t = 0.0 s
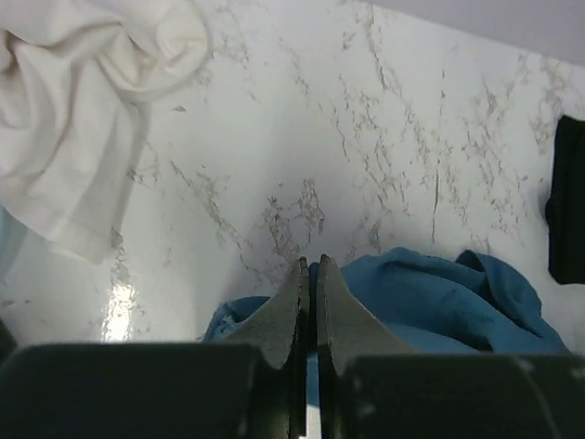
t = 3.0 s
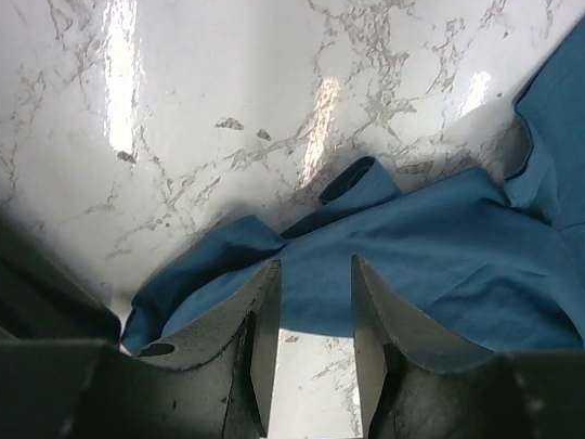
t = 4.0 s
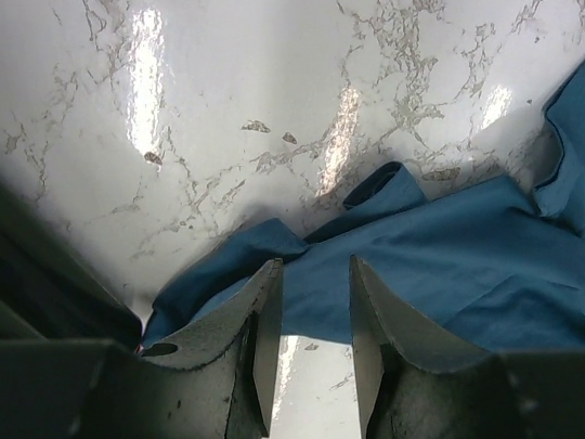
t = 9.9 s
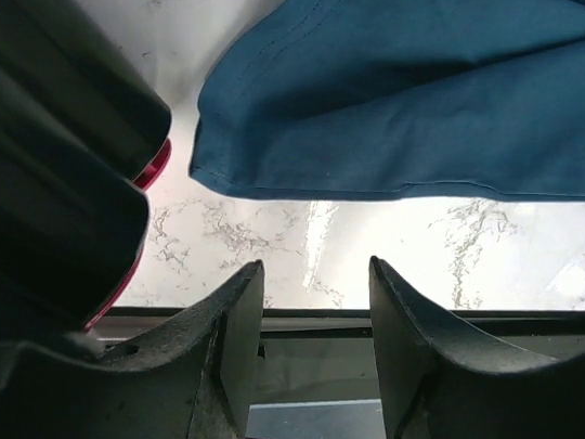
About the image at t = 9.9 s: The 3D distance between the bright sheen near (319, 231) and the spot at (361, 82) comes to 10.8cm.
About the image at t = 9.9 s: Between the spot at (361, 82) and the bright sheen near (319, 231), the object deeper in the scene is the bright sheen near (319, 231).
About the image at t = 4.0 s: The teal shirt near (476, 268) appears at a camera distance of 28.5cm.
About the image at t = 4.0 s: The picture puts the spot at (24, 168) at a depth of 24.4cm.
